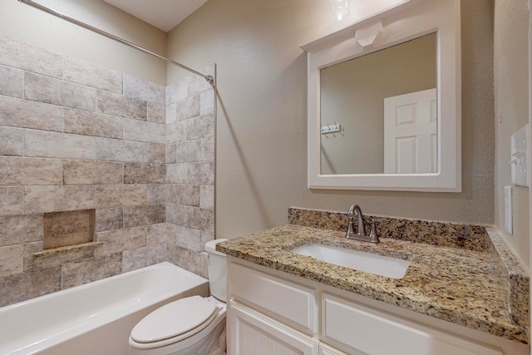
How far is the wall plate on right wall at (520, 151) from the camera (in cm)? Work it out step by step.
Edges: (526, 124), (526, 187)
Physical size: about 15.0 cm
Apparent size = 187 - 124 = 63 px
Focal length: about 240 px
Distance from the camera = focal length * physical size / apparent size = 240 * 15.0 / 63 = 57.1 cm
